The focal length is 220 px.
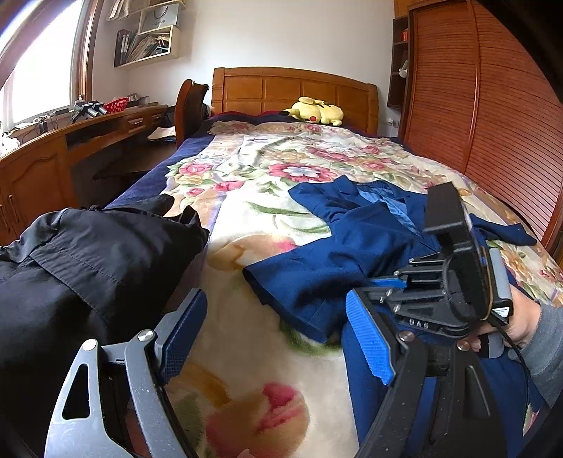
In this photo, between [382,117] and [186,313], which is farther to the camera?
[382,117]

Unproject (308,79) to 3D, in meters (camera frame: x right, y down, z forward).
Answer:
(0.270, -1.262, 1.406)

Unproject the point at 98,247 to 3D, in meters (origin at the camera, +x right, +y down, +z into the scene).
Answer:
(-0.143, 0.009, 0.133)

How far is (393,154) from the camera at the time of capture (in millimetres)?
1046

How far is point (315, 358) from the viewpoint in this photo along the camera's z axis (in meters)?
0.176

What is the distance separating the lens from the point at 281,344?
188 mm

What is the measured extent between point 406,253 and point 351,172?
19.26 inches

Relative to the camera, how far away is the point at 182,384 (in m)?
0.139

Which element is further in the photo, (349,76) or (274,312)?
(349,76)

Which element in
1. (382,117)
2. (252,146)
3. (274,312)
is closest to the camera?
(274,312)

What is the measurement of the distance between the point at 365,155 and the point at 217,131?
2.761 feet

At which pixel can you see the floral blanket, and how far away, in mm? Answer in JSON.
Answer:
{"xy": [253, 225], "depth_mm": 359}

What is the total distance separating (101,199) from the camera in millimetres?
874

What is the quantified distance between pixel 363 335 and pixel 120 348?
10.4 cm

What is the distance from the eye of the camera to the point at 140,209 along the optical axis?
19.4 centimetres

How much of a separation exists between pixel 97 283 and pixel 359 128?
1.963 meters

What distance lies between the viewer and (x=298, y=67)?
1390mm

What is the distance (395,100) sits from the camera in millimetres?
1456
